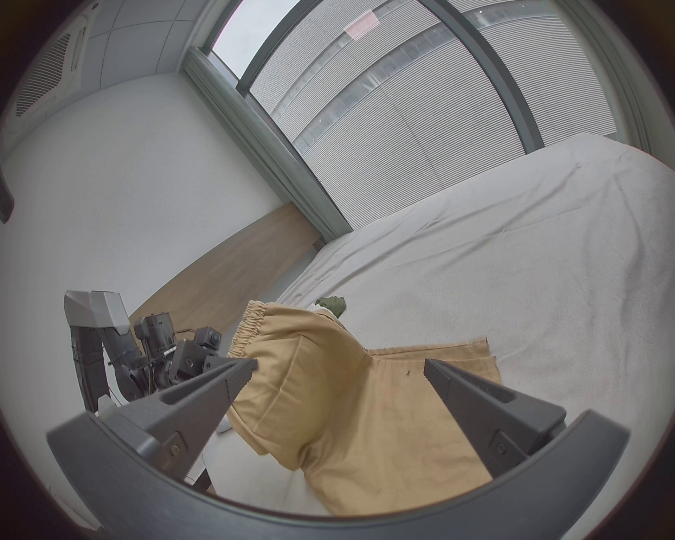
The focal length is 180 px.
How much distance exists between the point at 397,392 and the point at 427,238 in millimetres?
476

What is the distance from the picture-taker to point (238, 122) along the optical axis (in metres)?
1.08

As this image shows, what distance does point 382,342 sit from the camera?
0.35 meters

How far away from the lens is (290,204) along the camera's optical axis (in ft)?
4.64

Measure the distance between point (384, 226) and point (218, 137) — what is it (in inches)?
59.10

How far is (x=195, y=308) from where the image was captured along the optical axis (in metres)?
0.79

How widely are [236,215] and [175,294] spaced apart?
655mm

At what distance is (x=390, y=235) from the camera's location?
80.5 cm

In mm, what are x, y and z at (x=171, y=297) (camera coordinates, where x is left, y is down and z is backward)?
(833, 134, -718)

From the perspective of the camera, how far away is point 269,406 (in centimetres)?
15.1

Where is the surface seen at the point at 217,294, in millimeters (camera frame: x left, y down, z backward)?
(650, 130, -884)

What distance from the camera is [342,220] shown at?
54.18 inches

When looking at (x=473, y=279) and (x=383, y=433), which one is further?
(x=473, y=279)

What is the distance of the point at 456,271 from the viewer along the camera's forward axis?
0.36 metres

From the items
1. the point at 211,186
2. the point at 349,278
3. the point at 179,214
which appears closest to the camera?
the point at 349,278

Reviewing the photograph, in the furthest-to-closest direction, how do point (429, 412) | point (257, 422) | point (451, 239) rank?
1. point (451, 239)
2. point (429, 412)
3. point (257, 422)

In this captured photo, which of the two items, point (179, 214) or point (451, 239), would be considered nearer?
point (451, 239)

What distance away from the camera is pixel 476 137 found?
0.72 m

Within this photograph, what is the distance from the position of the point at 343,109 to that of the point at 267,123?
0.63 meters

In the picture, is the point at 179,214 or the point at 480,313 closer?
the point at 480,313

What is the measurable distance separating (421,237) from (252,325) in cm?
58.4

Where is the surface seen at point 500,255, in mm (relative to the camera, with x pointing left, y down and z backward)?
(-348, -34, -304)

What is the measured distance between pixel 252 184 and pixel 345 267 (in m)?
1.07
